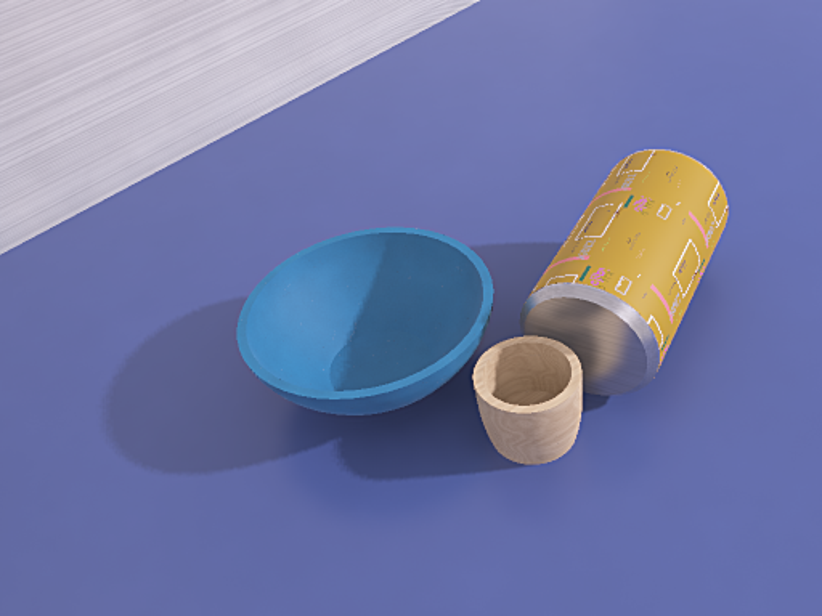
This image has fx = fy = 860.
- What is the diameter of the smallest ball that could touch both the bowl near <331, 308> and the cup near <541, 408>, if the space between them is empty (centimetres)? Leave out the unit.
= 0.6
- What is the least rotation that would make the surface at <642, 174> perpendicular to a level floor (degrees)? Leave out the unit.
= 83
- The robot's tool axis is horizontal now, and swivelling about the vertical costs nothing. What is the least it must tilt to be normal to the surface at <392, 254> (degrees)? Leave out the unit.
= 27
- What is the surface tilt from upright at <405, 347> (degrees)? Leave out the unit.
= 90
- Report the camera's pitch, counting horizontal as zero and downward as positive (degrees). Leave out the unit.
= 40
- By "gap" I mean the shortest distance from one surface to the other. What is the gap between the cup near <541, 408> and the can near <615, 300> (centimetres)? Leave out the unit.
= 0.4
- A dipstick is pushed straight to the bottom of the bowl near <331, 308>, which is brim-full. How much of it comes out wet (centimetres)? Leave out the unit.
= 4.2
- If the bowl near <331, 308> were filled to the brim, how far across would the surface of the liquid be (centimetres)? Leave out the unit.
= 11.7
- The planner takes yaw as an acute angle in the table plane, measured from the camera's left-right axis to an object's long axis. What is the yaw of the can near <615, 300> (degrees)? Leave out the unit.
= 60
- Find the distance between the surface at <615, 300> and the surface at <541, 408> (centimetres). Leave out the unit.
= 5.5
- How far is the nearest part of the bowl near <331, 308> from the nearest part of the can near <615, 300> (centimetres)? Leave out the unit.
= 1.4
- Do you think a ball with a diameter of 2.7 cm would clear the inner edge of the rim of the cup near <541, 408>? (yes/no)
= yes
